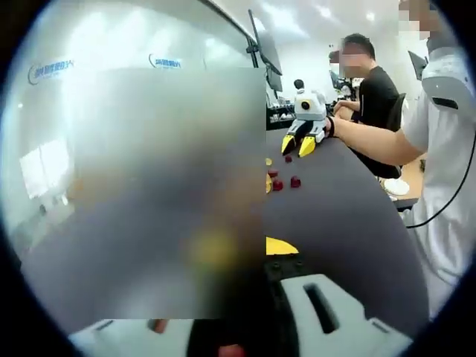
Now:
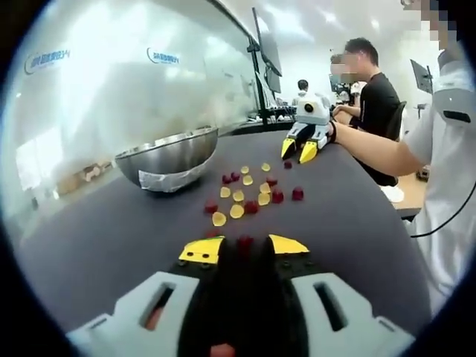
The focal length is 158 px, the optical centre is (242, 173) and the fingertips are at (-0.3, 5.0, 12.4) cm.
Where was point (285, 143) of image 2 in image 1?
[285, 140]
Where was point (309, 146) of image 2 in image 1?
[307, 141]
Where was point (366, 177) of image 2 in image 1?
[362, 168]
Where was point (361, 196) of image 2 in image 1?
[358, 188]
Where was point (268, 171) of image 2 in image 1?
[270, 165]
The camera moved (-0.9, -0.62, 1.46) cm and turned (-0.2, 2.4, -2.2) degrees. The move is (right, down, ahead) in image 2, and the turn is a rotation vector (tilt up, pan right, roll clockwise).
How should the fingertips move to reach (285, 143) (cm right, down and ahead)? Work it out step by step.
Same point in image 1: (285, 140)
Lens distortion: small
With the camera's turn undone = (285, 140) rotated by (0.2, -2.4, 2.2) degrees = (279, 141)
Shift in x = 279 - 285 = -6 px, too small to triangulate
Estimated depth ≈ 33.3 cm
Right of the camera ≈ 9.4 cm
Down from the camera ≈ -6.6 cm
From the fingertips = (right, down, depth) - fingertips = (9.4, -6.6, 33.3) - (-0.3, 5.0, 12.4) = (9.7, -11.6, 20.9) cm
Is that point where the fingertips would close? no
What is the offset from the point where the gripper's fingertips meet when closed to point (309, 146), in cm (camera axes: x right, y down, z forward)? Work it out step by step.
Same point in image 1: (307, 141)
Lens distortion: small
With the camera's turn undone = (307, 141) rotated by (0.2, -2.4, 2.2) degrees = (301, 143)
Shift in x = 301 - 309 = -8 px, too small to triangulate
Estimated depth ≈ 29.9 cm
Right of the camera ≈ 13.8 cm
Down from the camera ≈ -5.5 cm
From the fingertips = (right, down, depth) - fingertips = (13.8, -5.5, 29.9) - (-0.3, 5.0, 12.4) = (14.1, -10.5, 17.5) cm
Is that point where the fingertips would close? no
